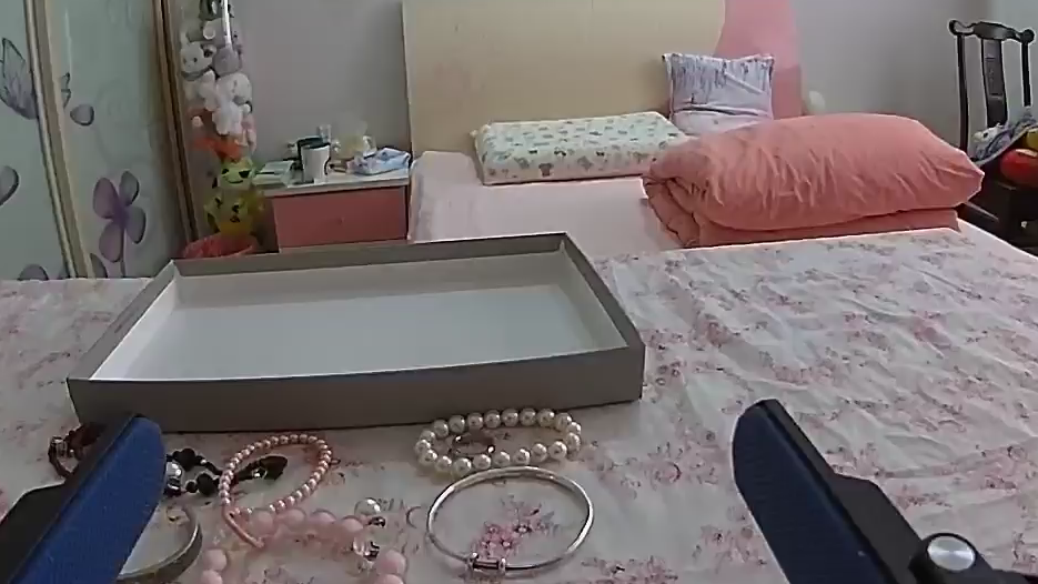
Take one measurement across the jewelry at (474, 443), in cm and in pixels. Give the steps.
Actual size ≈ 8.4 cm
Opposite edges: (414, 452), (581, 428)
Size in the image = √((581 - 414)² + (452 - 428)²) = 169 px
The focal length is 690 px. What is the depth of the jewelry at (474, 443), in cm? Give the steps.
Distance from the camera = focal length · actual size / size in the image = 690 · 8.4 / 169 = 34.3 cm
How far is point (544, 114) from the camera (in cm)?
235.8
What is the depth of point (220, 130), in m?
2.216
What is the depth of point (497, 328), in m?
0.459
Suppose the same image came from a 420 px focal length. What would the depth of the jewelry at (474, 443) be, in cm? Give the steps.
Distance from the camera = focal length · actual size / size in the image = 420 · 8.4 / 169 = 20.9 cm
